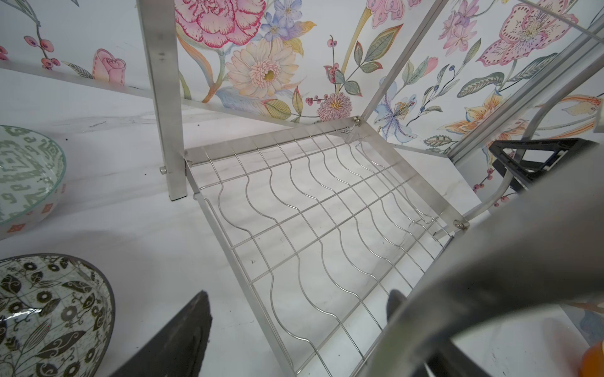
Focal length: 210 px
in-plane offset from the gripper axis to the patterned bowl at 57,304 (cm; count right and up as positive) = -20.2, -7.8
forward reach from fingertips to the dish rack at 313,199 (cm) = 24.4
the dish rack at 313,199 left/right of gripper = right
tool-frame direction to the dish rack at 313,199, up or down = down
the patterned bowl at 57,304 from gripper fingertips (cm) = 22.5
